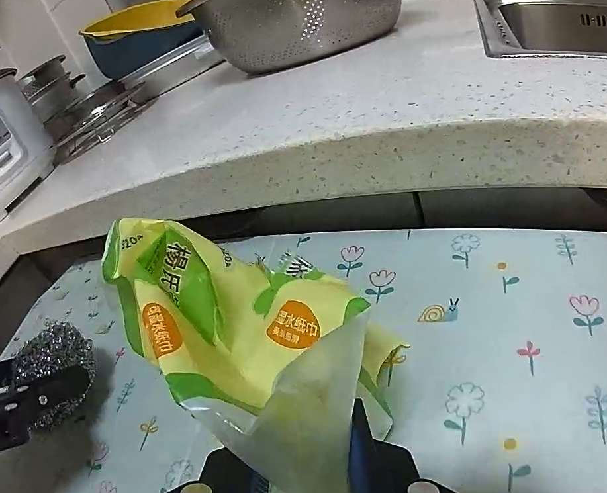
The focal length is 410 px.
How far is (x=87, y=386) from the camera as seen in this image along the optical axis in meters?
0.217

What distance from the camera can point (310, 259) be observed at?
10.18 inches

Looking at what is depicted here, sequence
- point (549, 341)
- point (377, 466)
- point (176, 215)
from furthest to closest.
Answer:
1. point (176, 215)
2. point (549, 341)
3. point (377, 466)

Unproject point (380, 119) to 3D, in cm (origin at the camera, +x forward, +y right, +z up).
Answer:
(22.2, 4.2, 7.3)

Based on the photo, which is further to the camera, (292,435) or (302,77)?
(302,77)

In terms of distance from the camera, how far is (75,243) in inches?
15.89

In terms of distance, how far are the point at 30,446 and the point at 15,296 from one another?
314 millimetres

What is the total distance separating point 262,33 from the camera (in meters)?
0.386

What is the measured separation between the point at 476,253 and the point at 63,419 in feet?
0.930

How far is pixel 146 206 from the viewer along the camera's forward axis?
311 mm

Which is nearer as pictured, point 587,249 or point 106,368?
point 587,249

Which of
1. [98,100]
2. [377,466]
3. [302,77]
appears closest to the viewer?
[377,466]

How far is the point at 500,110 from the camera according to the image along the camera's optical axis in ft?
0.617

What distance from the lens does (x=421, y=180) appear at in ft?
0.721

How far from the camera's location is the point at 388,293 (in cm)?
21.2

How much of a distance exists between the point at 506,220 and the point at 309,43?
277 mm

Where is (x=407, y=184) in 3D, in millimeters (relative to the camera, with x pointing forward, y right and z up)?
(225, 58, 36)

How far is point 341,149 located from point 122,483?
21.8 cm

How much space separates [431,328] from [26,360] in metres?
0.263

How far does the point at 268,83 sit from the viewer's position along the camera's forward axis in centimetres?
39.0

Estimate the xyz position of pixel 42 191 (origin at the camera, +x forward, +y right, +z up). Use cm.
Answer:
(51.4, -38.1, 9.6)

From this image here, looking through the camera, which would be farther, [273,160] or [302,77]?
[302,77]
